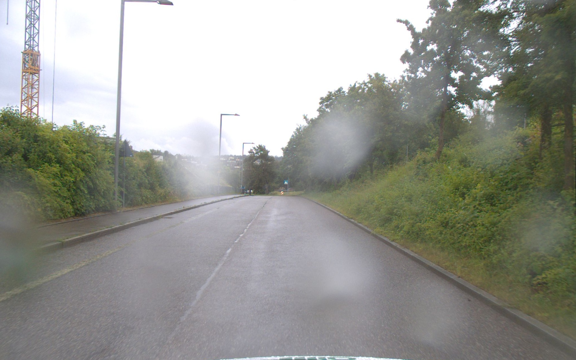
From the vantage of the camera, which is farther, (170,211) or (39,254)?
(170,211)

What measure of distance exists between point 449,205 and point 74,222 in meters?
10.9

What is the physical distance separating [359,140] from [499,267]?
93.5 ft

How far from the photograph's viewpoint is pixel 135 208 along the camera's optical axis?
21.8 metres

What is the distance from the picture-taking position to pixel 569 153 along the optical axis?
7.85 m

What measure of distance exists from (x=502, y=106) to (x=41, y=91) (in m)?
48.0

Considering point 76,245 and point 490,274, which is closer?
point 490,274

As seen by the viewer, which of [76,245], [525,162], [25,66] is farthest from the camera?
[25,66]

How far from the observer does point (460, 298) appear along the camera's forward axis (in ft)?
21.0

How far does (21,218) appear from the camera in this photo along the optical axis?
40.9ft

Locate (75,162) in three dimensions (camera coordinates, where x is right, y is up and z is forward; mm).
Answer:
(-7213, 470, 16048)

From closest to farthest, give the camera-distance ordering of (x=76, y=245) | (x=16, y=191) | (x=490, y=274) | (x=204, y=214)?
(x=490, y=274), (x=76, y=245), (x=16, y=191), (x=204, y=214)

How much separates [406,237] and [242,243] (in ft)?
13.0

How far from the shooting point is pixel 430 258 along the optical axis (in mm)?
9004

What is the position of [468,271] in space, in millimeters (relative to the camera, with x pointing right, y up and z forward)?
(2754, -1410, 7572)

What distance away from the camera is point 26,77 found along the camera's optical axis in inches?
1807

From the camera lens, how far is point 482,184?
11.6 meters

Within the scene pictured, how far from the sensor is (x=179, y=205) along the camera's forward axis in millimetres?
26550

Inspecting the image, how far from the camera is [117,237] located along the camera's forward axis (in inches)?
497

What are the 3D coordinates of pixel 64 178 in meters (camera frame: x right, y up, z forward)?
(-7.14, -0.05, 15.19)

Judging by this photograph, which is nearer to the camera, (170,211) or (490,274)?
(490,274)

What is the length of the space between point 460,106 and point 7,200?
17.4 m

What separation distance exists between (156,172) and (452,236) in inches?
862
